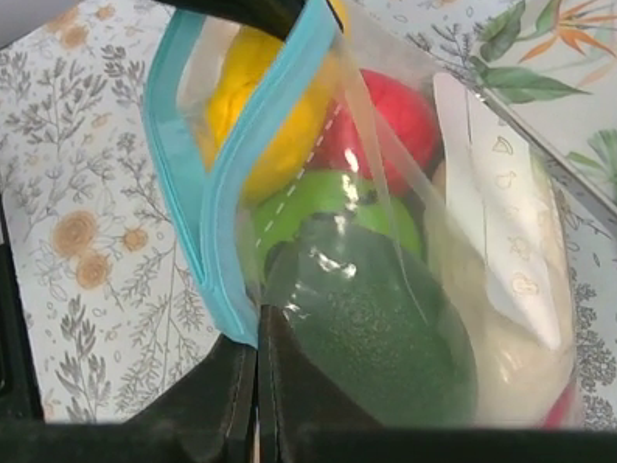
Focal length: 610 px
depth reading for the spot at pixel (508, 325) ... 8.1 inches
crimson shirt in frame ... no
